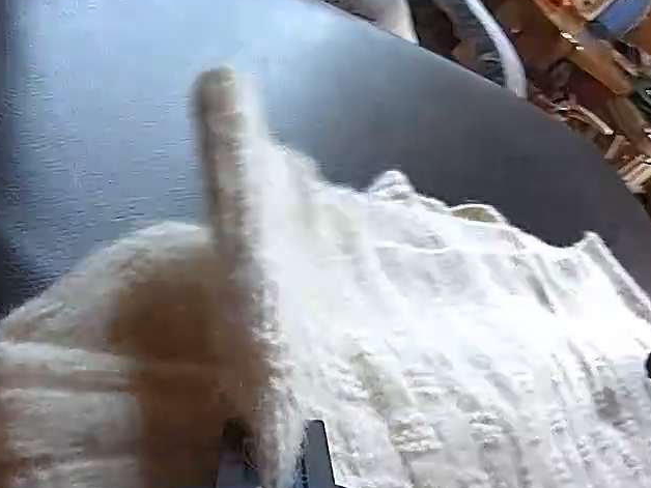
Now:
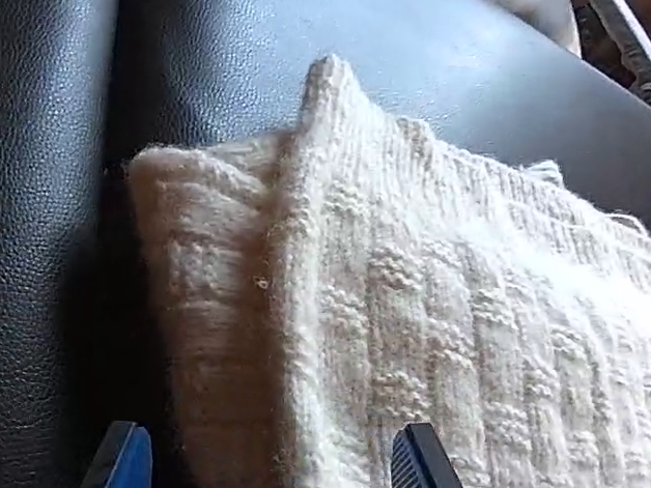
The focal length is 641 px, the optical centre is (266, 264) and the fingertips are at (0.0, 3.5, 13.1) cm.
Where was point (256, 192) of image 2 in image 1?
[88, 368]
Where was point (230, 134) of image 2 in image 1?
[43, 261]
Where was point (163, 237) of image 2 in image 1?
out of view
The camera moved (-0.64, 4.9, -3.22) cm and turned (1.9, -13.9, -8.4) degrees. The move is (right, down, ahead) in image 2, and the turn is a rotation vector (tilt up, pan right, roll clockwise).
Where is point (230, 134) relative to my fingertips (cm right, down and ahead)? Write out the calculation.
Match in image 1: (43, 261)
Lens distortion: small
Corrected for the turn = (43, 261) rotated by (-1.9, 13.9, 8.4) degrees = (207, 262)
Disparity in y = 262 − 134 = 128 px
Pixels from centre = 262 − 264 = -2 px
Depth = (focal length × move down − pixels from centre × move ahead) ÷ disparity = (641 × 4.9 − (-2) × (-3.22)) ÷ 128 = (3140.9 − 6.44) ÷ 128 = 3134.46 ÷ 128 = 24.5 cm
Right of the camera = (x − centre x) × depth ÷ focal length = (230 − 266) × 24.5 ÷ 641 = -1.4 cm
Down from the camera = (y − centre y) × depth ÷ focal length = (134 − 264) × 24.5 ÷ 641 = -5.0 cm
Offset = (right, down, depth) − fingertips = (-1.4, -5.0, 24.5) − (0.0, 3.5, 13.1) = (-1.4, -8.5, 11.4) cm
Would closing now pinch that exact spot? no
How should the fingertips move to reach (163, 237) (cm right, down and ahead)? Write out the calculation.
Match in image 1: out of view, so can't triangulate
Depth by eye ≈ 17.5 cm
Right of the camera = (x − centre x) × depth ÷ focal length = (163 − 266) × 17.5 ÷ 641 = -2.8 cm
Down from the camera = (y − centre y) × depth ÷ focal length = (237 − 264) × 17.5 ÷ 641 = -0.7 cm
Offset = (right, down, depth) − fingertips = (-2.8, -0.7, 17.5) − (0.0, 3.5, 13.1) = (-2.8, -4.2, 4.4) cm
Would closing now pinch that exact spot? no
